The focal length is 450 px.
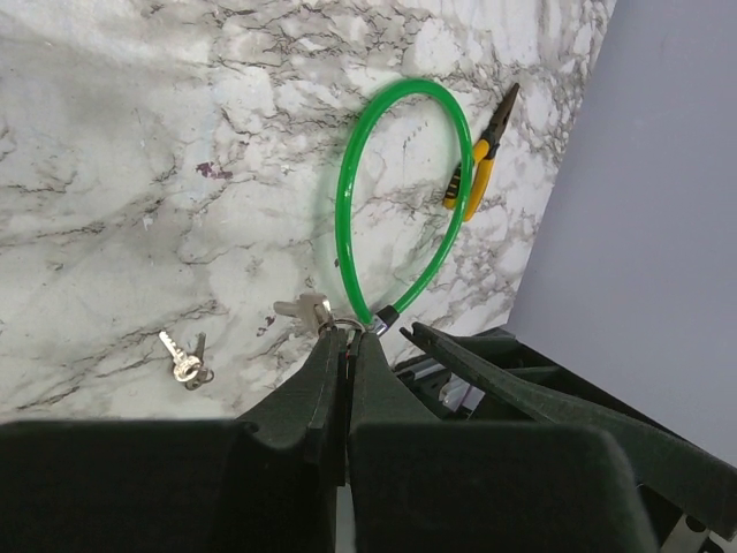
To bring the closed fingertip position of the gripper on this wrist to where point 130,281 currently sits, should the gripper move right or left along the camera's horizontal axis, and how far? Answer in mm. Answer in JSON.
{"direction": "left", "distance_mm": 139}

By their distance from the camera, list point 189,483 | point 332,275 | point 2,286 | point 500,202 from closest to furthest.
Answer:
point 189,483, point 2,286, point 332,275, point 500,202

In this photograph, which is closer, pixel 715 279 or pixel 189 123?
pixel 189 123

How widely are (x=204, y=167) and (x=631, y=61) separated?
0.66 metres

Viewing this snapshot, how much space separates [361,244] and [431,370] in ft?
0.89

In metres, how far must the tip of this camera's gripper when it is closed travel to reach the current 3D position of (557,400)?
0.08

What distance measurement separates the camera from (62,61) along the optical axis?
207 millimetres

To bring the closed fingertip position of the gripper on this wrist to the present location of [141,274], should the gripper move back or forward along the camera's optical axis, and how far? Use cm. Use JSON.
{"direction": "forward", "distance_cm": 12.3}

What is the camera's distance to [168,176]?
0.26 metres

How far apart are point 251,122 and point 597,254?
1.963 ft

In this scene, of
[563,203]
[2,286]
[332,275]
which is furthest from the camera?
[563,203]

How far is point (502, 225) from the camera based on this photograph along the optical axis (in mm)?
624

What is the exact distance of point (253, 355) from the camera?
36.7 cm

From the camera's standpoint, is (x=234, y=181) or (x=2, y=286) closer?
(x=2, y=286)

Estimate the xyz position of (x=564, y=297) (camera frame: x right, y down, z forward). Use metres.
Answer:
(0.316, 0.026, 0.739)

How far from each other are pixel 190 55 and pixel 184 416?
9.73 inches

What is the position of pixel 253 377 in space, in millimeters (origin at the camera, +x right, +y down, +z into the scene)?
(-99, 80, 377)

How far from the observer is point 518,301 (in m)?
0.79

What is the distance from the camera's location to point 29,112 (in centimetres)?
20.5

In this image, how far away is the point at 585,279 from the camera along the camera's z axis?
0.71m

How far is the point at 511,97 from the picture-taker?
50.0cm

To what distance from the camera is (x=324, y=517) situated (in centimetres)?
6.8

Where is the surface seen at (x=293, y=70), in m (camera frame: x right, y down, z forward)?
(-0.053, -0.140, 0.297)

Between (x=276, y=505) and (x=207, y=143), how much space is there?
0.861 feet

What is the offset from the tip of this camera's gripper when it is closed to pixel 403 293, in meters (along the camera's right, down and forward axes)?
(0.041, -0.007, 0.353)

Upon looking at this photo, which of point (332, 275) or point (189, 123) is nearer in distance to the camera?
point (189, 123)

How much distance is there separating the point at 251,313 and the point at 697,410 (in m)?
0.65
